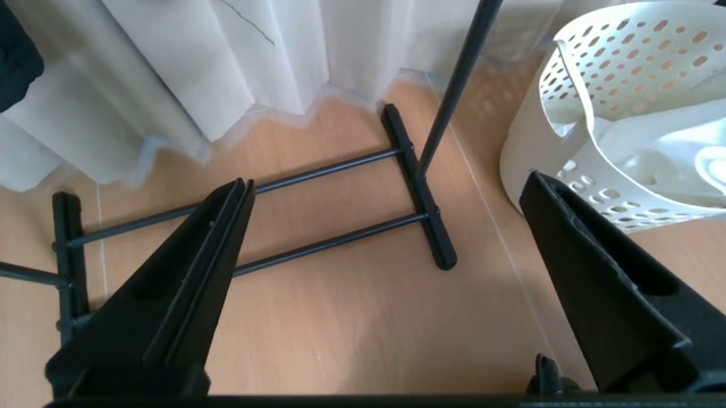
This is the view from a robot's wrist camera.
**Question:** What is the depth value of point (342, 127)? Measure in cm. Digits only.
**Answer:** 91.0

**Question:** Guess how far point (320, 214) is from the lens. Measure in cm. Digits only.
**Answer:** 82.7

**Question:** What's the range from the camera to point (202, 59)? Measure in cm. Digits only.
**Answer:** 64.2

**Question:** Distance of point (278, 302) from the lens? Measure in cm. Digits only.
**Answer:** 76.2

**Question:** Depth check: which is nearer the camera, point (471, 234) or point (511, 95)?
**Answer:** point (471, 234)

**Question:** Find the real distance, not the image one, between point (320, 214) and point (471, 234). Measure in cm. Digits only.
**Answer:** 33.4

